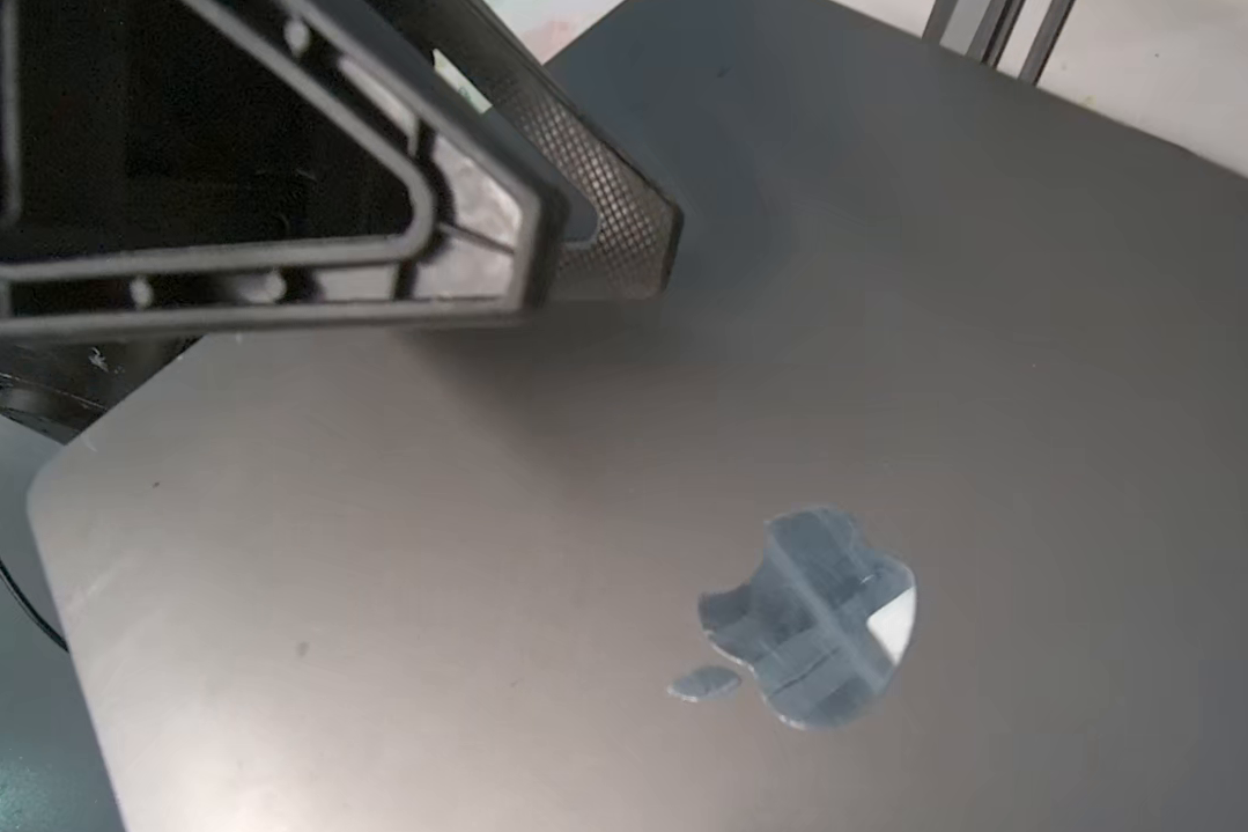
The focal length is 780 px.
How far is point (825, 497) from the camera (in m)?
0.122
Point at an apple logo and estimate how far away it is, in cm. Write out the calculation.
Pixel: (814, 621)
Edge pixels: (757, 682), (879, 551)
Size in pixels = √((879 − 757)² + (682 − 551)²) = 179 px
Physical size ≈ 2.6 cm
Distance from the camera = focal length × physical size ÷ size in pixels = 780 × 2.6 ÷ 179 = 11.3 cm
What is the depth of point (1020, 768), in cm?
10.0
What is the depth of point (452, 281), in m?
0.092
